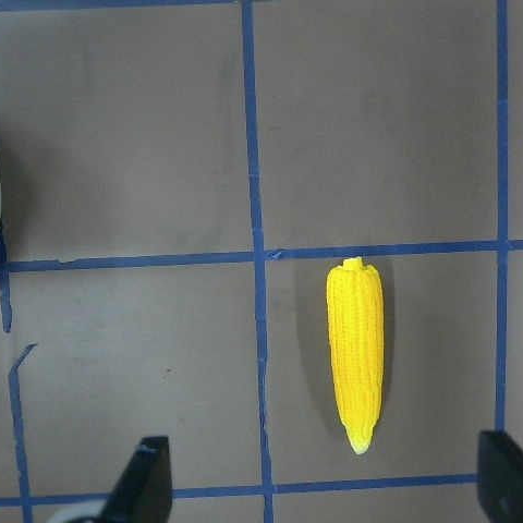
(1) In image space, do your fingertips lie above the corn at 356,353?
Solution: No.
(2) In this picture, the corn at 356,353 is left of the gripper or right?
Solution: My answer: right.
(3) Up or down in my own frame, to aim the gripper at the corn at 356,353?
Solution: Move down.
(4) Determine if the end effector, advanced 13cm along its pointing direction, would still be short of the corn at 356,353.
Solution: yes
